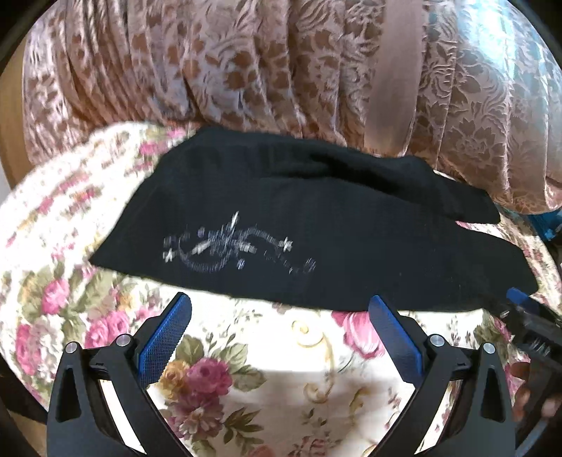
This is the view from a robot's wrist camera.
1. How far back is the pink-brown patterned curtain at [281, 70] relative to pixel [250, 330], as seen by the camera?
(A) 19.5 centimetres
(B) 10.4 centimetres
(A) 19.5 centimetres
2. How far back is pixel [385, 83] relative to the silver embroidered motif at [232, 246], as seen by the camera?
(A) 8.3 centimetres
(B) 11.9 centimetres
(B) 11.9 centimetres
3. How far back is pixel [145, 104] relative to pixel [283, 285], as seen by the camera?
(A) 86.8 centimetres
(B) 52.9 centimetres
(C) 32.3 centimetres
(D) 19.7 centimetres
(D) 19.7 centimetres
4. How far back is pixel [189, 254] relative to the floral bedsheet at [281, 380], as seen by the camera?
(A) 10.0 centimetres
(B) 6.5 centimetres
(B) 6.5 centimetres
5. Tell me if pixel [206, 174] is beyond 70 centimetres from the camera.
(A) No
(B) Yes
(A) No
